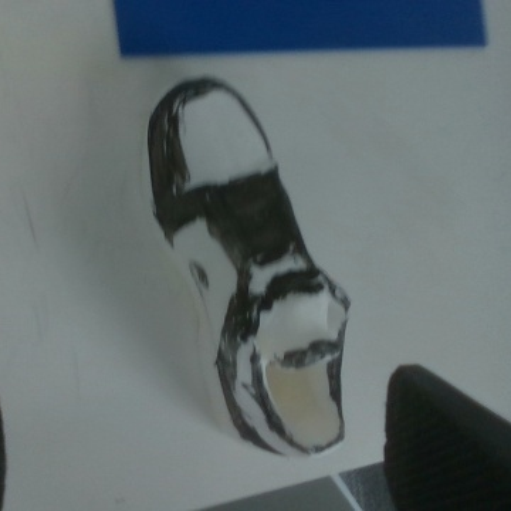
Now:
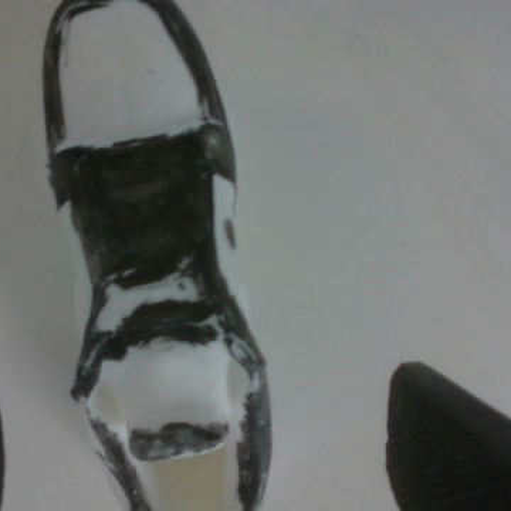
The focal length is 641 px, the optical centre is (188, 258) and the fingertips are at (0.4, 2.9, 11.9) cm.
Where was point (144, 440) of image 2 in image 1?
[299, 355]
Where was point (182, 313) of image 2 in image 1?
[300, 275]
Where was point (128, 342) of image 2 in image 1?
[273, 298]
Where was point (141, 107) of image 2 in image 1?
[240, 155]
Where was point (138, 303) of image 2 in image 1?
[272, 274]
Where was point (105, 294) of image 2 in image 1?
[249, 272]
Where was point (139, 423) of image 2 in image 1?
[289, 347]
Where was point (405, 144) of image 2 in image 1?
[360, 172]
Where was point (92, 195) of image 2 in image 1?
[223, 213]
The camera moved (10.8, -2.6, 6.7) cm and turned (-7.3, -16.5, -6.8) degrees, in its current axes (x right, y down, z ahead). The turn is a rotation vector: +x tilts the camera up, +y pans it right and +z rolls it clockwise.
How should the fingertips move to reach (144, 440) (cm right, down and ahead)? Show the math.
Same point in image 1: (299, 355)
Lens distortion: small
Corrected for the turn = (299, 355) rotated by (7.3, 16.5, 6.8) degrees = (493, 303)
Parallax in x = 493 - 144 = 349 px
Pixels from centre = 493 - 188 = 305 px
Depth = (focal length * move right - pixels from centre * move ahead) / parallax = (641 * 10.8 - 305 * 6.7) / 349 = (6922.8 - 2043.5) / 349 = 4879.3 / 349 = 14.0 cm
Right of the camera = (x - centre x) * depth / focal length = (144 - 188) * 14.0 / 641 = -1.0 cm
Down from the camera = (y - centre y) * depth / focal length = (440 - 258) * 14.0 / 641 = 4.0 cm
Offset = (right, down, depth) - fingertips = (-1.0, 4.0, 14.0) - (0.4, 2.9, 11.9) = (-1.4, 1.1, 2.1) cm
Would the fingertips close on that exact spot? no
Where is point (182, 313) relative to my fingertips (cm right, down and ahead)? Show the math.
Same point in image 1: (300, 275)
Lens distortion: small
Corrected for the turn = (300, 275) rotated by (7.3, 16.5, 6.8) degrees = (509, 217)
Parallax in x = 509 - 182 = 327 px
Pixels from centre = 509 - 188 = 321 px
Depth = (focal length * move right - pixels from centre * move ahead) / parallax = (641 * 10.8 - 321 * 6.7) / 327 = (6922.8 - 2150.7) / 327 = 4772.1 / 327 = 14.6 cm
Right of the camera = (x - centre x) * depth / focal length = (182 - 188) * 14.6 / 641 = -0.1 cm
Down from the camera = (y - centre y) * depth / focal length = (313 - 258) * 14.6 / 641 = 1.3 cm
Offset = (right, down, depth) - fingertips = (-0.1, 1.3, 14.6) - (0.4, 2.9, 11.9) = (-0.5, -1.6, 2.7) cm
Would the fingertips close on that exact spot? no
